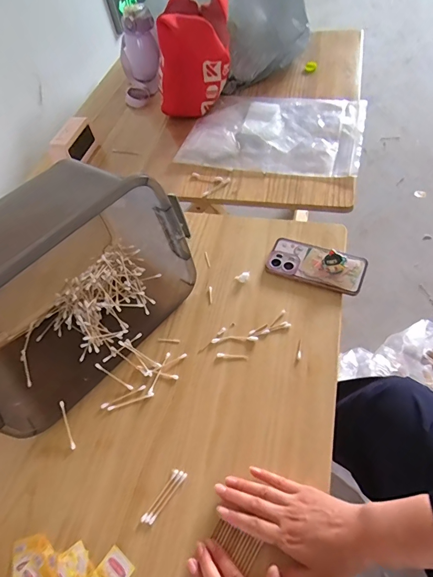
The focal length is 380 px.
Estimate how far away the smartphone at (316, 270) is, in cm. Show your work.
Edges: (269, 253), (363, 279)
Actual size across the view ≈ 17.1 cm
Size in pixels = √((363 - 269)² + (279 - 253)²) = 98 px
Depth = focal length · actual size / size in pixels = 380 · 17.1 / 98 = 66.3 cm
